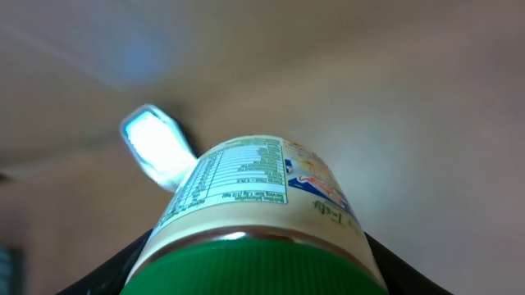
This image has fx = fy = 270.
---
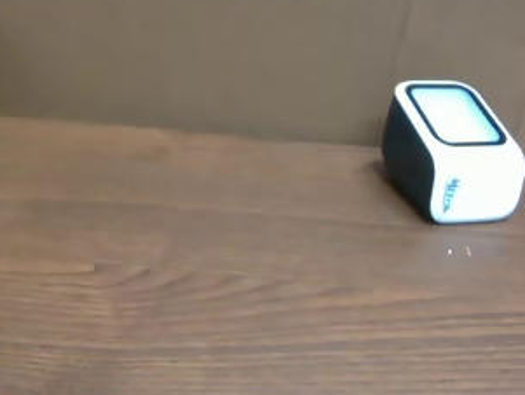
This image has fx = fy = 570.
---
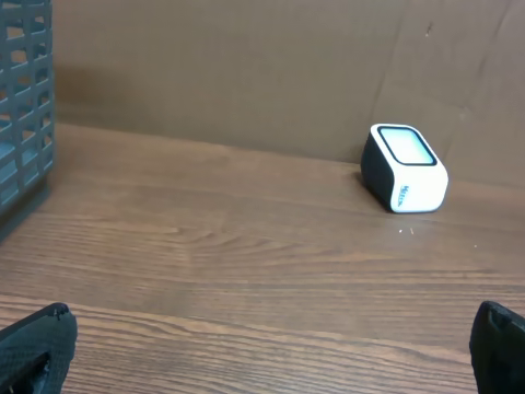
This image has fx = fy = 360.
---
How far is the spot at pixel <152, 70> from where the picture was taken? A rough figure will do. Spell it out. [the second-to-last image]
Six hundred one millimetres
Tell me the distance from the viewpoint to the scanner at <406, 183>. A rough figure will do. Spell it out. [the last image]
Four hundred seventy-five millimetres
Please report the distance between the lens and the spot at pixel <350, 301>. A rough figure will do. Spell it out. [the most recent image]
Three hundred thirty-seven millimetres
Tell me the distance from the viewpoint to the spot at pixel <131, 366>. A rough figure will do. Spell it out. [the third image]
Two hundred fifty-three millimetres
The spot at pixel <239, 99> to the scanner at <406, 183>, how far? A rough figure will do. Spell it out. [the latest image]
Three hundred three millimetres
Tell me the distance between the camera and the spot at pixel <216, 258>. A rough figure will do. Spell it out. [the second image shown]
Four hundred twenty millimetres
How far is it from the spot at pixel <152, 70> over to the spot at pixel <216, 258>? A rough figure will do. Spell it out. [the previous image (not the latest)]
Two hundred sixty-eight millimetres
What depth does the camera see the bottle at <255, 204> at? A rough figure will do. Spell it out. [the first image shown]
Sixty-eight millimetres
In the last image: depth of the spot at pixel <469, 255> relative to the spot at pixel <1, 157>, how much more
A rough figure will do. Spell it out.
One hundred twenty-one millimetres
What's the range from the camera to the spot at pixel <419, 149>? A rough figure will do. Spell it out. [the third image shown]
Five hundred fourteen millimetres
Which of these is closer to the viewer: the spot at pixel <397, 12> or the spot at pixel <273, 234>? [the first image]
The spot at pixel <273, 234>
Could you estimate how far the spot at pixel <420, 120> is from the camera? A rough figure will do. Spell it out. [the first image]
Four hundred one millimetres
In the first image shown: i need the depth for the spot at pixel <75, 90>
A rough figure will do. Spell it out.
Four hundred fifty-seven millimetres
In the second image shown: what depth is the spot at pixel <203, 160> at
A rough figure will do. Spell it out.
Five hundred sixty millimetres
